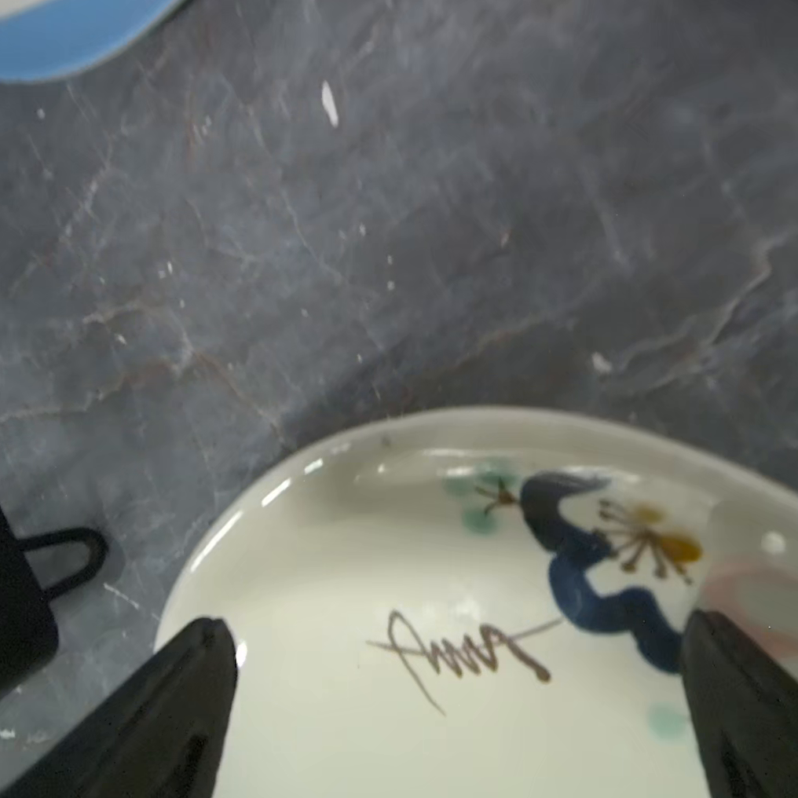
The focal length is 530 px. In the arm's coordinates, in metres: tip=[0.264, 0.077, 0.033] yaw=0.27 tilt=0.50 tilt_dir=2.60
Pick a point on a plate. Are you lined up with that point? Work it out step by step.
Plate: at (454, 580)
Where the gripper would land: (492, 587)
Error right in the image ≈ -0.009 m
Error up in the image ≈ 0.000 m
Image right, in the arm's axes = (cos(yaw), sin(yaw)) = (cos(0.27), sin(0.27)) = (0.964, 0.267)
Image up, in the arm's axes = (-sin(yaw), cos(yaw)) = (-0.267, 0.964)
Move = error right × image right + error up × image up = -0.009 × (0.964, 0.267) + 0.000 × (-0.267, 0.964) = (-0.009, -0.002) m
Target = tip + move = (0.264, 0.077) + (-0.009, -0.002) = (0.255, 0.075) m
Distance to move = √((-0.009)² + (-0.002)²) = 0.009 m
Lined up (within 0.02 m)? 0.009 < 0.02, so yes
